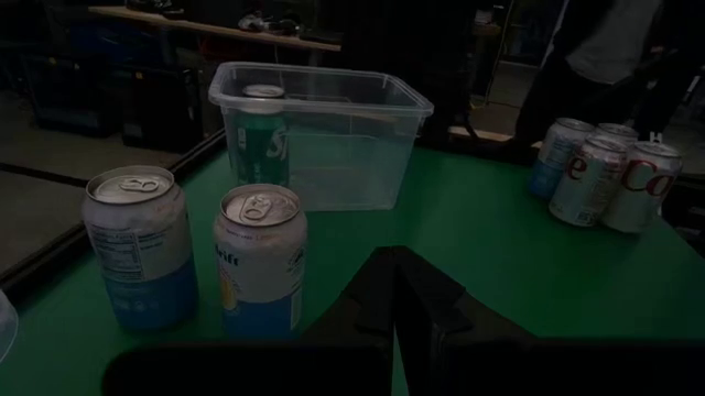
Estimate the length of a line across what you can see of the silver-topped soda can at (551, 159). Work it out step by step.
Actual size ~ 12.4 cm
Edges: (532, 191), (576, 120)
Apparent size = sqrt((576 - 532)**2 + (191 - 120)**2) = 84 px
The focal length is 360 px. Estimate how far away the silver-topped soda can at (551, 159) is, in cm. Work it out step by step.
Depth = focal length * actual size / apparent size = 360 * 12.4 / 84 = 53.1 cm
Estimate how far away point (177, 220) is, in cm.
26.0
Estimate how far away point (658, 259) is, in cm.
46.8
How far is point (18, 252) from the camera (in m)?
1.485
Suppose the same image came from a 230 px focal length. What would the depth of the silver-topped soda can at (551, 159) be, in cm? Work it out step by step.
Depth = focal length * actual size / apparent size = 230 * 12.4 / 84 = 34.0 cm
